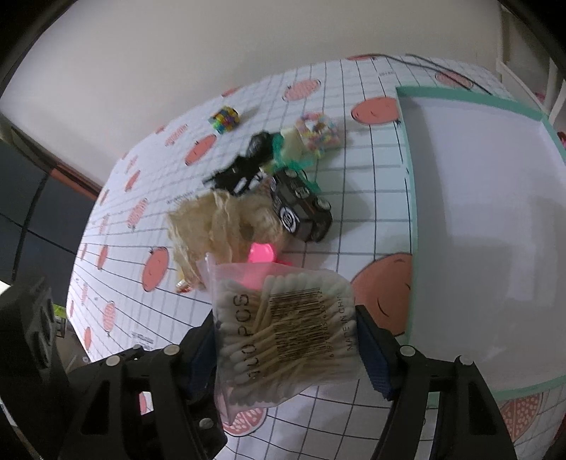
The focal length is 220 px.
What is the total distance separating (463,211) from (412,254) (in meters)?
0.069

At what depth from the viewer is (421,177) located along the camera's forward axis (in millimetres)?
176

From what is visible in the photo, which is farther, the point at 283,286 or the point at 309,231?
the point at 309,231

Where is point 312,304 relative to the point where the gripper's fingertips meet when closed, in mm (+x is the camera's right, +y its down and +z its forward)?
(10, -9, -29)

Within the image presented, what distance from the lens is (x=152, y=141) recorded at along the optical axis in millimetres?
607

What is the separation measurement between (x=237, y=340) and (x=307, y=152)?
21.9cm

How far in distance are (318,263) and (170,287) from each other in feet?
0.685

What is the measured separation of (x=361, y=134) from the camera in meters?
0.229

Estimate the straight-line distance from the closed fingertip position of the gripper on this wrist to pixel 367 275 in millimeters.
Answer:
77

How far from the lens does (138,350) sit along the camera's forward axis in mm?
73

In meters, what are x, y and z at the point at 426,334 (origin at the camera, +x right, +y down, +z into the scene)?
(0.106, 0.068, 0.134)

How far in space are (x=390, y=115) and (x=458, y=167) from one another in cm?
11.6

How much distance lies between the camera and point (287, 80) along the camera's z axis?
0.368m

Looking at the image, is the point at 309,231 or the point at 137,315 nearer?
the point at 309,231

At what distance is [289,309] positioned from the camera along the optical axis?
98 millimetres

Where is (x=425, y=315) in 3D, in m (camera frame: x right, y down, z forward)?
(0.106, 0.053, 0.140)

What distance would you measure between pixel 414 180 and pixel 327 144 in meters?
0.117

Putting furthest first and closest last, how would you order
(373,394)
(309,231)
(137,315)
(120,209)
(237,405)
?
(120,209)
(137,315)
(309,231)
(373,394)
(237,405)

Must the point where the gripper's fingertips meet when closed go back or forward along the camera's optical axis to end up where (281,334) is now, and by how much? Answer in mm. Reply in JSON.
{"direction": "back", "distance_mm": 35}

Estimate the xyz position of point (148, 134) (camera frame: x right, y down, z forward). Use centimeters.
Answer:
(-51.6, -41.1, 60.3)

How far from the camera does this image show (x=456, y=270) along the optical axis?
13.9 centimetres

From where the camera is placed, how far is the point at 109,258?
0.416 m

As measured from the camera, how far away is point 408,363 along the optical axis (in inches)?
2.52

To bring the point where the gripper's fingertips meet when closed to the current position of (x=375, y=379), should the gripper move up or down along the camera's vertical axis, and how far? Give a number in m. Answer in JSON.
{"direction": "down", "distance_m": 0.019}

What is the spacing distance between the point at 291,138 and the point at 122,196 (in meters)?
0.605

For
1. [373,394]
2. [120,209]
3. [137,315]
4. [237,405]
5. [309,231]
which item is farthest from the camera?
[120,209]

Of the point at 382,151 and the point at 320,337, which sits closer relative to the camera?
the point at 320,337
